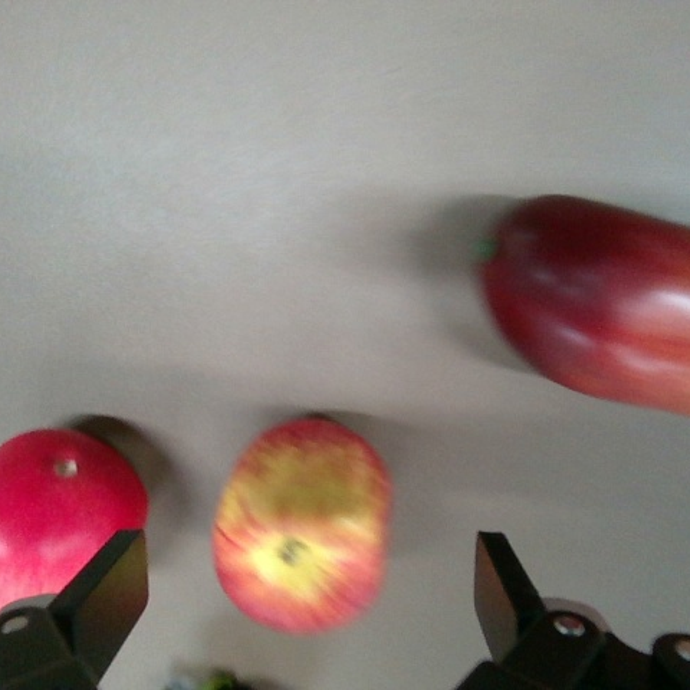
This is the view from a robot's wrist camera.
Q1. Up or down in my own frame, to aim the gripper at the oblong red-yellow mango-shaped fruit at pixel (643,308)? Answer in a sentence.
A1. To aim directly at the oblong red-yellow mango-shaped fruit at pixel (643,308), the end effector must shift, in its own frame, up.

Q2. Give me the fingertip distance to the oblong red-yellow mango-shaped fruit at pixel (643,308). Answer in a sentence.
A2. The oblong red-yellow mango-shaped fruit at pixel (643,308) lies roughly 0.125 m from the fingertips.

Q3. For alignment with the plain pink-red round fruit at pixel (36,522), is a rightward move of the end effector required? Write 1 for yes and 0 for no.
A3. 0

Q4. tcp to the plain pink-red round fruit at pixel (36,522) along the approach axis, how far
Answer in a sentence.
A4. In the pointing direction, the distance still to close between the jaws and the plain pink-red round fruit at pixel (36,522) is 0.036 m.

